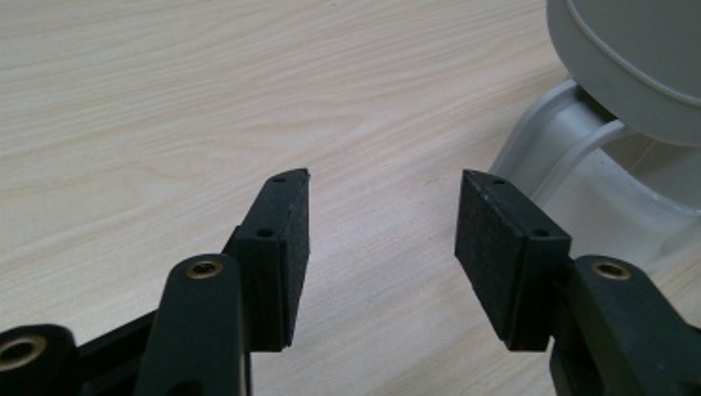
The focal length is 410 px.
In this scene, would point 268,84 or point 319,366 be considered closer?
point 319,366

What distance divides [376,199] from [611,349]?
0.504ft

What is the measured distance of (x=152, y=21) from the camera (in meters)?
0.293

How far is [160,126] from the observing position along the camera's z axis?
0.230m

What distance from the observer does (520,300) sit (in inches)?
3.25

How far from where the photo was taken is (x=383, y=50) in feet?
0.949

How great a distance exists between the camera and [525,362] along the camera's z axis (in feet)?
0.530

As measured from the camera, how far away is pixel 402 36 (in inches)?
11.86

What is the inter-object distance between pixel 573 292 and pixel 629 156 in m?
0.080

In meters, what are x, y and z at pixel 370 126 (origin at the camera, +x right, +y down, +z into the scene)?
(0.012, -0.042, 0.241)

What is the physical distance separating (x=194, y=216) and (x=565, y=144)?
15.8cm

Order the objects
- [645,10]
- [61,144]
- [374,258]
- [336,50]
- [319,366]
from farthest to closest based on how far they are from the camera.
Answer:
[336,50], [61,144], [374,258], [319,366], [645,10]

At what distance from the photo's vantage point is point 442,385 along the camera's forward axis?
15.5 centimetres

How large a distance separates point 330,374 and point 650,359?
0.398ft

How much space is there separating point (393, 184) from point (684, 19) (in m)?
0.137

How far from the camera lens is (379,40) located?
0.297 metres

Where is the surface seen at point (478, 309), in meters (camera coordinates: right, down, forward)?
(0.055, 0.048, 0.175)

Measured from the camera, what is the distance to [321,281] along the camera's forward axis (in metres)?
0.179

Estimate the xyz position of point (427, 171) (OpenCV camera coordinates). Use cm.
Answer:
(4.2, -1.4, 22.2)

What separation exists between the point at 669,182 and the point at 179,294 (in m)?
0.140

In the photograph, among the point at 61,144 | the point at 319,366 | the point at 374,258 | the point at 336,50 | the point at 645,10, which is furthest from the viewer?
the point at 336,50

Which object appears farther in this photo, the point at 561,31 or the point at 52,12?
the point at 52,12

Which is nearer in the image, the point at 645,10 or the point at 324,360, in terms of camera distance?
the point at 645,10
